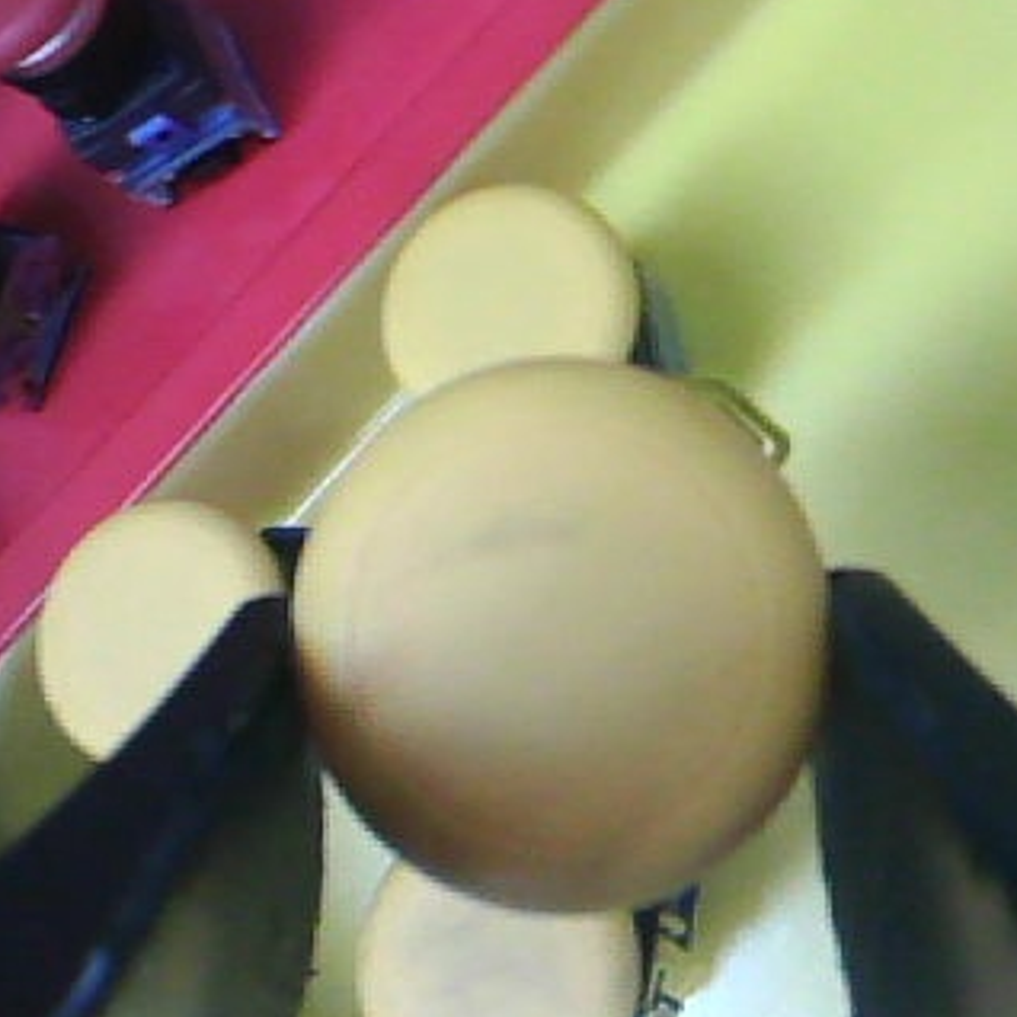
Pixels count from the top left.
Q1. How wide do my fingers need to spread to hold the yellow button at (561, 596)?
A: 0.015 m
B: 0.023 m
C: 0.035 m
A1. C

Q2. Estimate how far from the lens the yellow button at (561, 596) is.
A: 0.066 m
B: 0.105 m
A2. B

